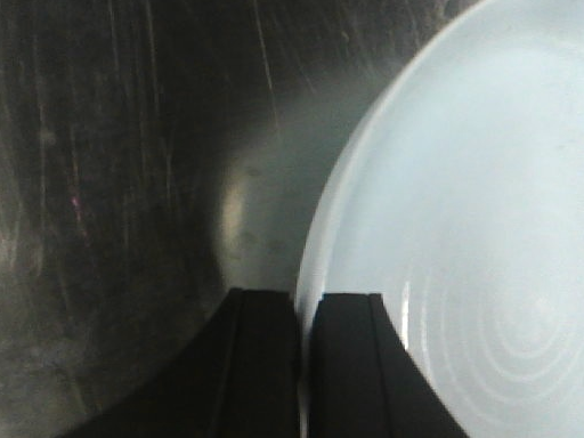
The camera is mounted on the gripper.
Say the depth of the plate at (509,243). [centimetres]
Approximately 16.4 cm.

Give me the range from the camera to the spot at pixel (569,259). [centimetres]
17.4 cm from the camera.

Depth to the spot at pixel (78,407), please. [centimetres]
15.1 cm or so.

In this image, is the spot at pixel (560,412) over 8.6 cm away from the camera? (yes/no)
yes

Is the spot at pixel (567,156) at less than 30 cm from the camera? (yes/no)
yes

